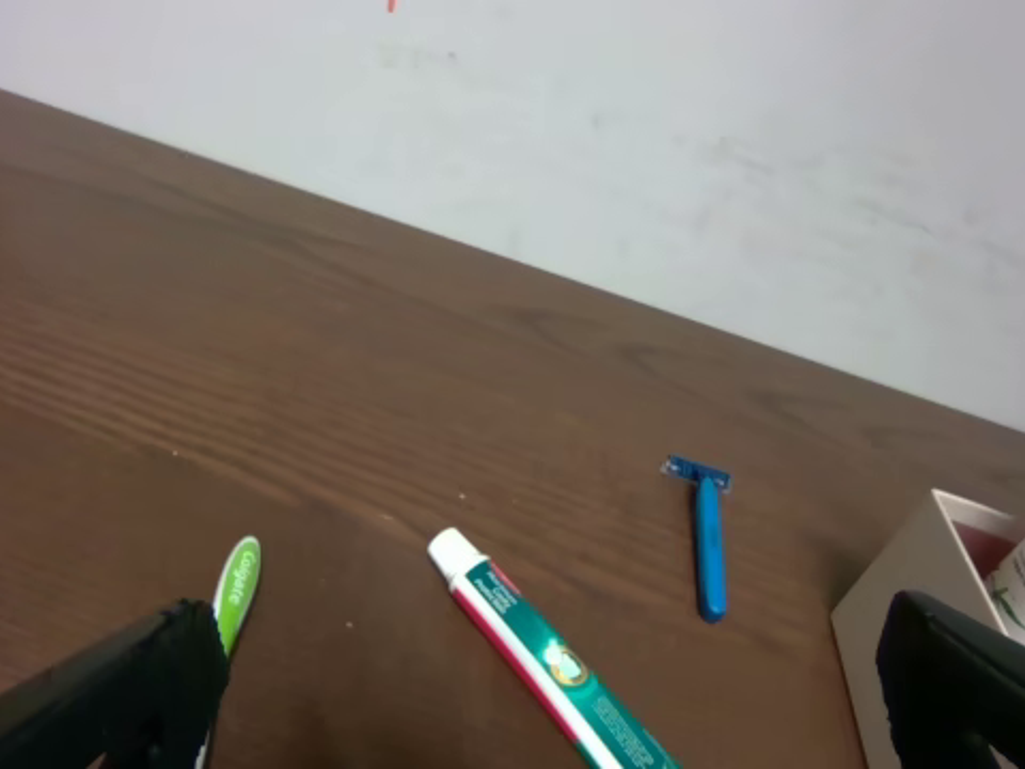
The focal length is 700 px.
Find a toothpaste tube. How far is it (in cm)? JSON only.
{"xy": [598, 725], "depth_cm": 25.2}
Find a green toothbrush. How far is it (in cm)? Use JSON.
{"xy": [238, 584], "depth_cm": 26.1}
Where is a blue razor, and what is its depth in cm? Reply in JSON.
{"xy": [712, 479], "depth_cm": 40.3}
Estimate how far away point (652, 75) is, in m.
0.525
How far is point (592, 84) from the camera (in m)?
0.534
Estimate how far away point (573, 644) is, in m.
0.297
